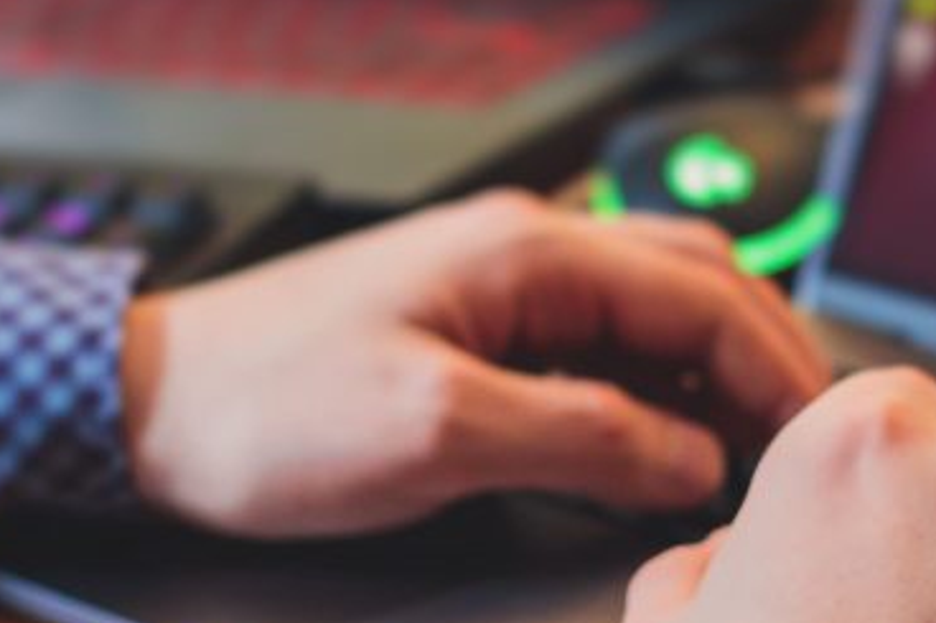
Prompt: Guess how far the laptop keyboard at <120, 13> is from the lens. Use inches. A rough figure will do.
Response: 53 inches.

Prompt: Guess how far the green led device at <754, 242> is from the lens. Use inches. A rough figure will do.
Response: 45 inches.

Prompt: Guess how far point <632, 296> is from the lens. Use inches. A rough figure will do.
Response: 41 inches.

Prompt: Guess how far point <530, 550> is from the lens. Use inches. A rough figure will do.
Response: 41 inches.

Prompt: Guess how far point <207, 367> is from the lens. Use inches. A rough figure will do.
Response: 41 inches.

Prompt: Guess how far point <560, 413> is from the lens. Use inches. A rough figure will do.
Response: 40 inches.

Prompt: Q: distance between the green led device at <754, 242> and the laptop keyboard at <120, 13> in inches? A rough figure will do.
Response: 11 inches.

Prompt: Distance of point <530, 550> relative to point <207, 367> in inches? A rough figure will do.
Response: 4 inches.

